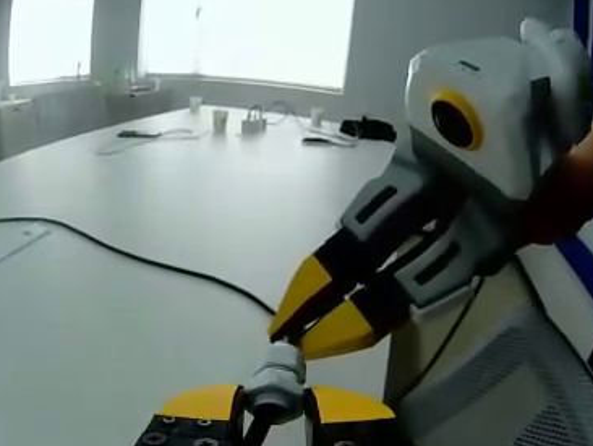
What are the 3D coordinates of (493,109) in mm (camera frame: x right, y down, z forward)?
(72, -42, 106)

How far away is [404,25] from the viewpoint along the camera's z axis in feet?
6.697

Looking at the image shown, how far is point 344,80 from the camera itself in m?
2.332

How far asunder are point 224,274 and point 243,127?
1.076 m

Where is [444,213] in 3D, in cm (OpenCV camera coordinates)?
(8.2, -0.6, 17.8)

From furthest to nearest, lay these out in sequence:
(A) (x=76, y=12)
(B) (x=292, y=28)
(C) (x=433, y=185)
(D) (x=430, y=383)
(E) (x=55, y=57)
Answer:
(E) (x=55, y=57)
(A) (x=76, y=12)
(B) (x=292, y=28)
(D) (x=430, y=383)
(C) (x=433, y=185)

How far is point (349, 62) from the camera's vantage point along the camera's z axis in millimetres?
2269

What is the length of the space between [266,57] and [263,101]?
14.35 inches

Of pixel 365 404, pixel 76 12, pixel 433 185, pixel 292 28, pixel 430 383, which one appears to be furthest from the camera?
pixel 76 12

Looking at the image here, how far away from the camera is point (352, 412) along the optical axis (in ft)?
0.287

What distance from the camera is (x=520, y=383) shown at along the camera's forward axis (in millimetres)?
198

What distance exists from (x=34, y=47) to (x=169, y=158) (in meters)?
4.046

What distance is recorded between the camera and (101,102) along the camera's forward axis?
69.99 inches

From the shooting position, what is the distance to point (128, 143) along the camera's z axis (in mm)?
1092

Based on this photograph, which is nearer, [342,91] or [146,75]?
[342,91]

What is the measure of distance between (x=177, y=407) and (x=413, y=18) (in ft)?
8.434

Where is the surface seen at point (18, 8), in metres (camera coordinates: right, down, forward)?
(-3.702, -3.004, 2.813)

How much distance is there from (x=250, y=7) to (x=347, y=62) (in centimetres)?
92.3

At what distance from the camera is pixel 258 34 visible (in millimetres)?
2426

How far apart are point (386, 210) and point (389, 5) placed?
8.099 ft

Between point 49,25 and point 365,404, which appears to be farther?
point 49,25

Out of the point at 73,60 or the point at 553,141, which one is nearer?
the point at 553,141

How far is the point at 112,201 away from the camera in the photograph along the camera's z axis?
645 mm
